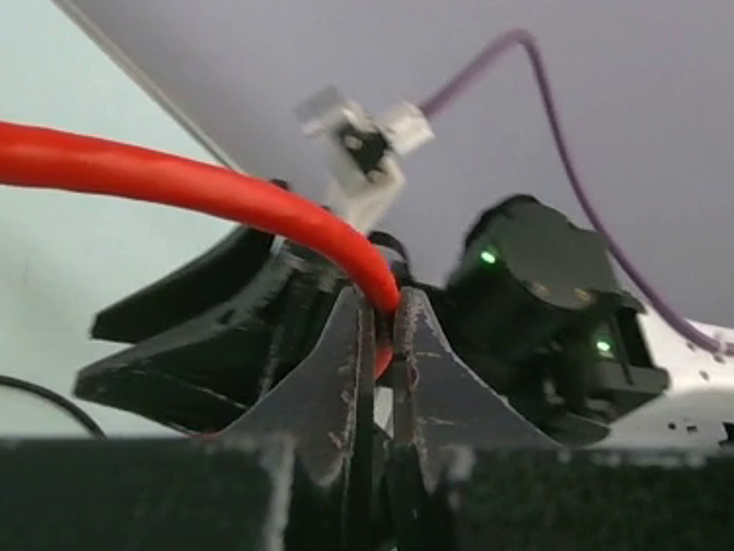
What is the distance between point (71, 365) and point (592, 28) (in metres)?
0.530

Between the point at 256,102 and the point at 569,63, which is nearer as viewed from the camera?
the point at 569,63

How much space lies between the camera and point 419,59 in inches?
29.39

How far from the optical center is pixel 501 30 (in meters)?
0.705

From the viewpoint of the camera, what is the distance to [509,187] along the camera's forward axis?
2.638ft

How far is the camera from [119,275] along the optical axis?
0.648m

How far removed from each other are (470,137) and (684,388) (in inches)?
16.51

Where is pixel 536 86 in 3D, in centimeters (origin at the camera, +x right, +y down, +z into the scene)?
(16.7, -18.6, 72.9)

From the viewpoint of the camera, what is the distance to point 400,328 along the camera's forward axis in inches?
4.76

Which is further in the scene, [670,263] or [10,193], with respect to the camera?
[670,263]

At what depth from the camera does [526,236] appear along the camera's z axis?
334mm

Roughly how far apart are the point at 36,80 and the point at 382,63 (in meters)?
0.327

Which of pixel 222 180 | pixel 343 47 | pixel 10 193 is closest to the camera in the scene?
pixel 222 180

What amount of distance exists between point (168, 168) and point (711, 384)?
0.412 meters

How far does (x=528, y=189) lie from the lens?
79.8 centimetres

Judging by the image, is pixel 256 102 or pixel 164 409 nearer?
pixel 164 409

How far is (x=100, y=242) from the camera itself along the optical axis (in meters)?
0.651

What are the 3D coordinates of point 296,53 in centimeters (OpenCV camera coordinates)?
(-7.3, -23.2, 78.2)

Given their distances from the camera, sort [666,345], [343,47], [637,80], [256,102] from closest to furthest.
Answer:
[666,345] < [637,80] < [343,47] < [256,102]

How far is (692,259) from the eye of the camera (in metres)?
0.790

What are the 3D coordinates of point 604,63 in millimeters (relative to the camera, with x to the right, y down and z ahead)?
(225, -200, 696)

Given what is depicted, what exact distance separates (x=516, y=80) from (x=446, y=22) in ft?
0.294

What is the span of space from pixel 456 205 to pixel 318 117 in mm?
509
